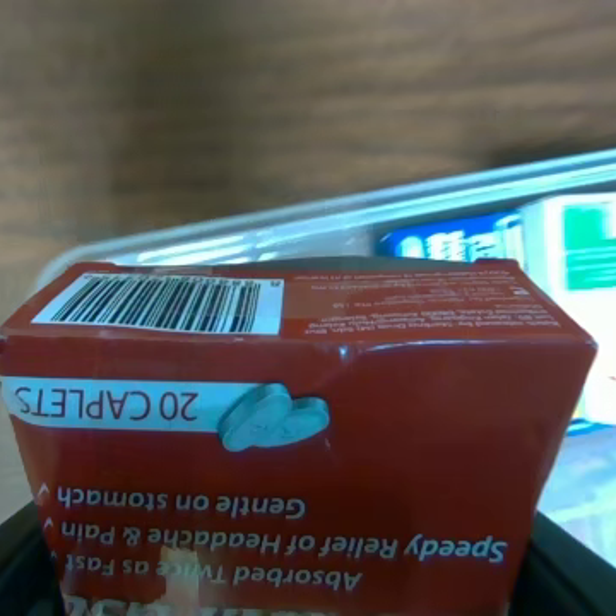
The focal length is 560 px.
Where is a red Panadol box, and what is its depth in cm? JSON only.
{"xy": [288, 416], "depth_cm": 6.1}
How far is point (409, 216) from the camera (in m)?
0.253
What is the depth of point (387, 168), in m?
0.259
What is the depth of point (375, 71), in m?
0.255
